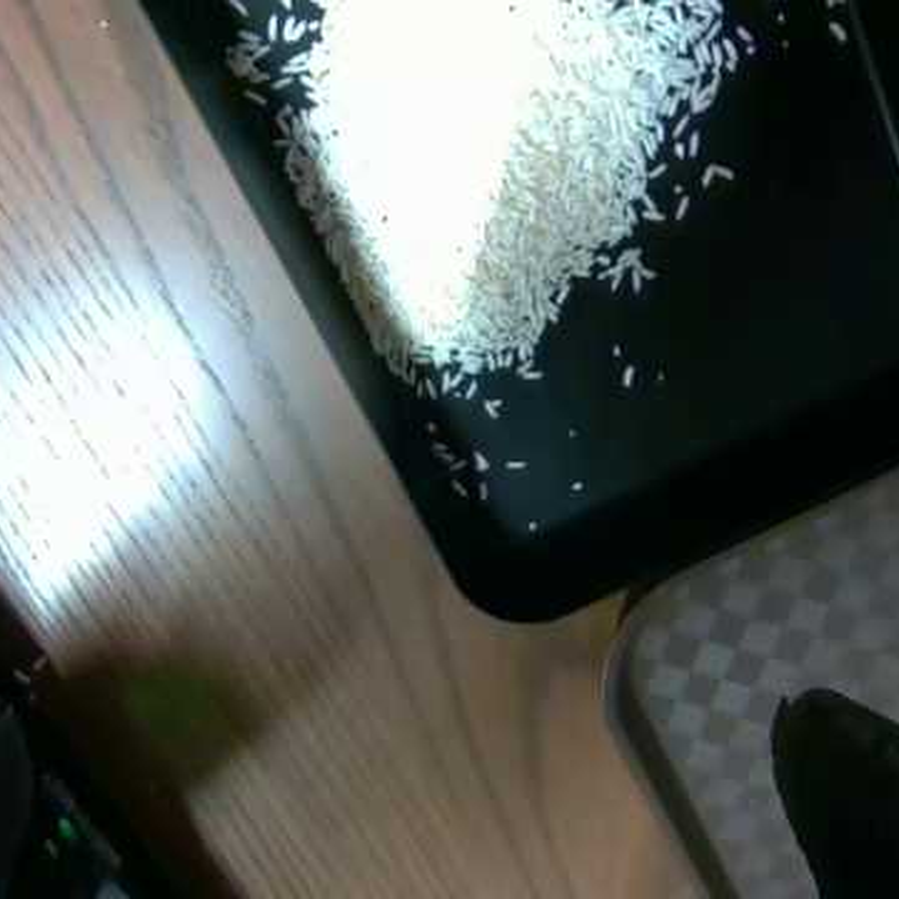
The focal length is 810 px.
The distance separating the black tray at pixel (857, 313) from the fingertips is 0.23 metres.
